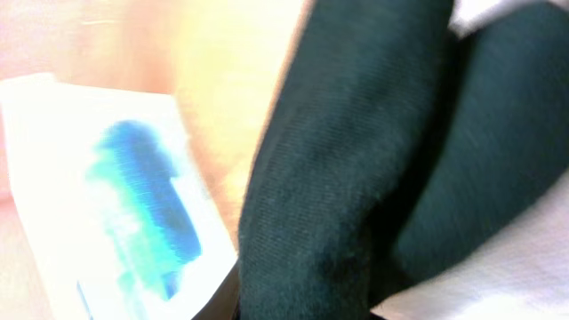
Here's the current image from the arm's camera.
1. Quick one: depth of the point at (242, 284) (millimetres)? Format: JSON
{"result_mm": 67}
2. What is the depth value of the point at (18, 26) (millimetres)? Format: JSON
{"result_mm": 425}
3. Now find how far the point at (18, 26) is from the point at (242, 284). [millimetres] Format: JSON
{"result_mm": 570}
